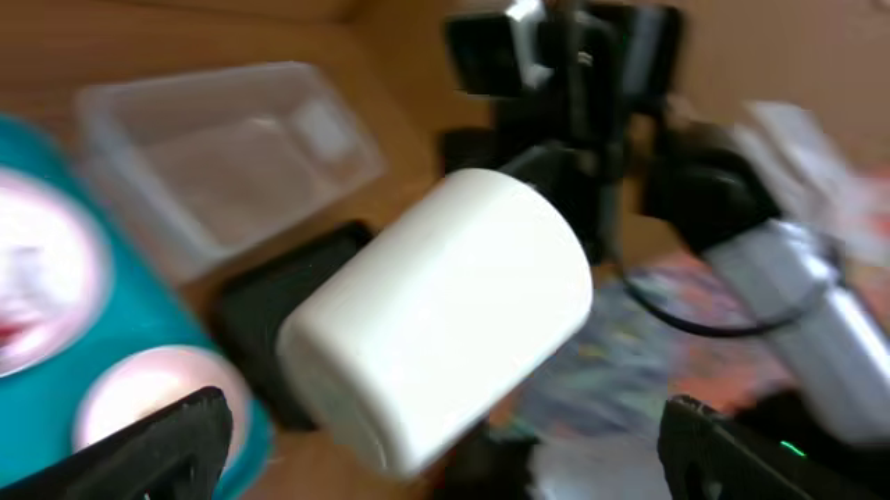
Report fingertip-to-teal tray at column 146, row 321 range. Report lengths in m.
0.432 metres

